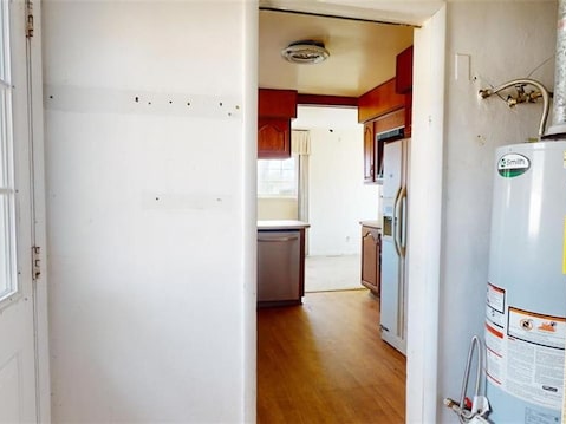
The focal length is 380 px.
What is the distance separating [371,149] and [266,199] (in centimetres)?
320

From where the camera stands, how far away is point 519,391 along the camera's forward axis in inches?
51.7

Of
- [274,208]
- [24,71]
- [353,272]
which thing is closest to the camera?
[24,71]

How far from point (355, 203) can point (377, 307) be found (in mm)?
3500

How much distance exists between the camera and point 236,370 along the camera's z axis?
4.82ft

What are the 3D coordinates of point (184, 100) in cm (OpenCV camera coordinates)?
(-36, -40, 137)

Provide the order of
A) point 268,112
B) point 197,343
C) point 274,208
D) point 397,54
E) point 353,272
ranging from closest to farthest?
point 197,343, point 397,54, point 268,112, point 353,272, point 274,208

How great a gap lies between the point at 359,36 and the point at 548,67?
1.16 metres

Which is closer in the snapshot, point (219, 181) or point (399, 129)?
point (219, 181)

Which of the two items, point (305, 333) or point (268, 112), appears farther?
point (268, 112)

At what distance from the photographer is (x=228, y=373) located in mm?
1464

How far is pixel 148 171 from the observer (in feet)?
4.45

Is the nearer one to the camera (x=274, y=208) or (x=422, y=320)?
(x=422, y=320)

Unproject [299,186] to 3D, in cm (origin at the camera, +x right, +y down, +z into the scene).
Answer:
(30, -48, 698)

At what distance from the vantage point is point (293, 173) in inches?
276

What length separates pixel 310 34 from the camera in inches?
98.1

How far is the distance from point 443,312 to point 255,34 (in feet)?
4.55

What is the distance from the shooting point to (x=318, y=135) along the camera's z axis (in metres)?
7.02

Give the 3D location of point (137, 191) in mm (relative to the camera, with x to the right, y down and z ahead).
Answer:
(-523, -72, 1354)

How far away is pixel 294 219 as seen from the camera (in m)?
6.97

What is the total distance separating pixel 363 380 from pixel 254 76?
78.5 inches

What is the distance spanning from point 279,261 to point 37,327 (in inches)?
111

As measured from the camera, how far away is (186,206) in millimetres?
1394
